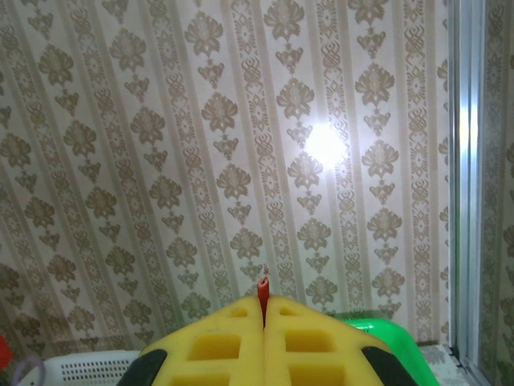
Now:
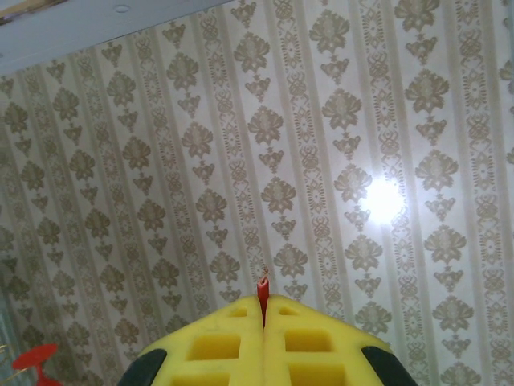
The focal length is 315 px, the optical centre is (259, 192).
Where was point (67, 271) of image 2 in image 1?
out of view
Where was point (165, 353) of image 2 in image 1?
on the gripper
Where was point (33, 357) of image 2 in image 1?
out of view
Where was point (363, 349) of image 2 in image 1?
on the gripper
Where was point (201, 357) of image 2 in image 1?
on the gripper
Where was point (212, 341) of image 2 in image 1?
on the gripper
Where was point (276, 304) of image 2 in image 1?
on the gripper
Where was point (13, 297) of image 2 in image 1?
out of view
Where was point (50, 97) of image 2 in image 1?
out of view
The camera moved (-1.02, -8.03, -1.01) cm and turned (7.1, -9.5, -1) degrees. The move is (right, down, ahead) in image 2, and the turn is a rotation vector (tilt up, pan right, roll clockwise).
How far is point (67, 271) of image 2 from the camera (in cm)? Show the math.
Match in image 1: out of view, so can't triangulate
Depth ≈ 75.2 cm
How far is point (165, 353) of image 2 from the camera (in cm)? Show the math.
Match in image 1: it moves with the camera, so can't triangulate
Depth ≈ 6.3 cm
